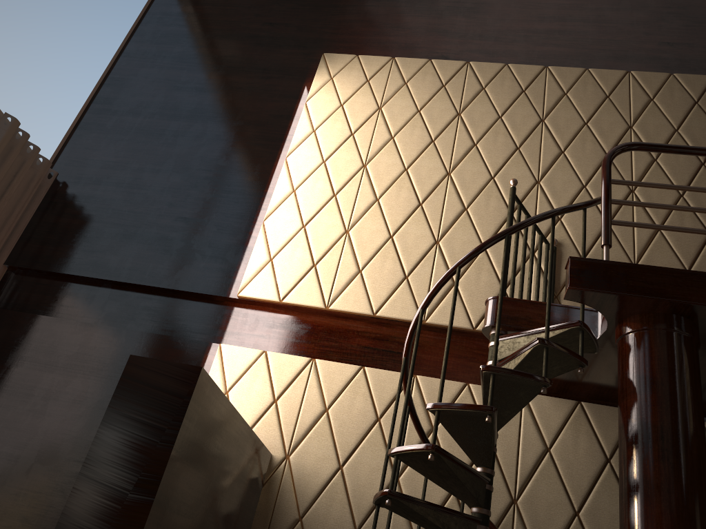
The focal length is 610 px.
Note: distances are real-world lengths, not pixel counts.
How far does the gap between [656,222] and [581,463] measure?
1670 millimetres

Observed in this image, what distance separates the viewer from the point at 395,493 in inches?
95.1

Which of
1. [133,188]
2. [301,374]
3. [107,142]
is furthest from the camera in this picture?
[107,142]

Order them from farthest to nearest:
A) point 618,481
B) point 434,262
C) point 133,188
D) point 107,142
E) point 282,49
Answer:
point 282,49
point 107,142
point 133,188
point 434,262
point 618,481

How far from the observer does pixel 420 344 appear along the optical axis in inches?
146

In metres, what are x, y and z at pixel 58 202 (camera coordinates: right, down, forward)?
(-2.18, -0.46, 4.54)

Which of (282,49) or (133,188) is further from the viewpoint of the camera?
(282,49)

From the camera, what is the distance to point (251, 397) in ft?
11.6

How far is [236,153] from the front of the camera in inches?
182

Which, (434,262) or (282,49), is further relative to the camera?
(282,49)

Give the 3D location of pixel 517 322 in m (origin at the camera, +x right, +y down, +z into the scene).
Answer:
(0.79, 0.28, 2.93)

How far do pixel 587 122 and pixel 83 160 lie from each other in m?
3.81

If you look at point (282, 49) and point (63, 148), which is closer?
point (63, 148)

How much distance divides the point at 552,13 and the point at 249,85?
260cm

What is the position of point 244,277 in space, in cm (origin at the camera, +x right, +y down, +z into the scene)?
(-71, 8, 398)

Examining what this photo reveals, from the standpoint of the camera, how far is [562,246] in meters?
3.86

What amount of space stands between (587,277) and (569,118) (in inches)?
89.5

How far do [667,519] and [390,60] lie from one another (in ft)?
12.8

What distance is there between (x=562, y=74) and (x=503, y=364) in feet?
9.42

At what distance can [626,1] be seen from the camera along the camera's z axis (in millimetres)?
5109

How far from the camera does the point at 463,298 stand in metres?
3.73

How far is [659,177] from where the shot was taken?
4.07 metres

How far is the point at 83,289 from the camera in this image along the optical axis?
418 cm
